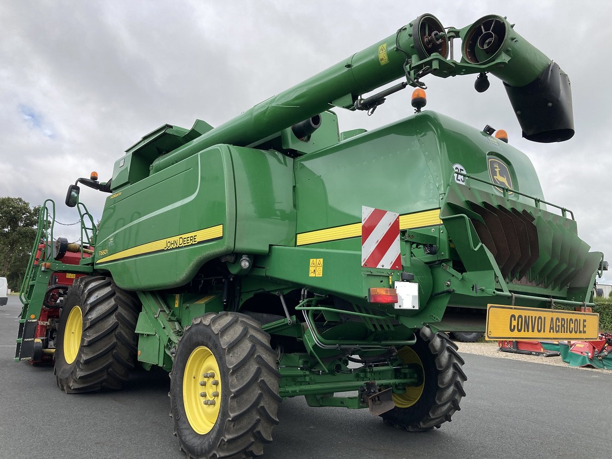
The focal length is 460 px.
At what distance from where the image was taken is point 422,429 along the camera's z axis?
4.83 metres

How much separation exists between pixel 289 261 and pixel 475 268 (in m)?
1.46

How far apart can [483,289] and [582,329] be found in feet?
3.92

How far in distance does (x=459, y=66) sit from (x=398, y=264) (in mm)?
1420

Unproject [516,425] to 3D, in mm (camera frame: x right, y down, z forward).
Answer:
(2448, 2280, 5410)

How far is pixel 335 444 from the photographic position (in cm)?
431

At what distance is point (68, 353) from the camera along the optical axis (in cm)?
623

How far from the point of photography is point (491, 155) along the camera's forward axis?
3910mm

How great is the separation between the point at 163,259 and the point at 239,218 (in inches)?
50.9

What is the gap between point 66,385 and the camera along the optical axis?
572 centimetres

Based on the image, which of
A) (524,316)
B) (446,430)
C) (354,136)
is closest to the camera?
(524,316)

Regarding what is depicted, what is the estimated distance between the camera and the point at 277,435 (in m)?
4.46

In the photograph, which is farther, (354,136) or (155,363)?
(155,363)

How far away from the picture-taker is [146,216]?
209 inches

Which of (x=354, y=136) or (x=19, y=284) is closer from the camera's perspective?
(x=354, y=136)

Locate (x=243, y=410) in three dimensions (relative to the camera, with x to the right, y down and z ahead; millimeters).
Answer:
(-445, 1290, 3303)

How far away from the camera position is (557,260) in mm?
3633

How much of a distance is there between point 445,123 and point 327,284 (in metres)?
1.51

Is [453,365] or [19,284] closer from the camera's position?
[453,365]

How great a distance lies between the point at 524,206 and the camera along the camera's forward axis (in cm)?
366

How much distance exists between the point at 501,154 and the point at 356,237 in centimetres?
151

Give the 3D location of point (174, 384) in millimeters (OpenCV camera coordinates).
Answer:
(-1141, 1346, 4027)

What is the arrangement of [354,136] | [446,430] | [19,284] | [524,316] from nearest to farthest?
[524,316] < [354,136] < [446,430] < [19,284]
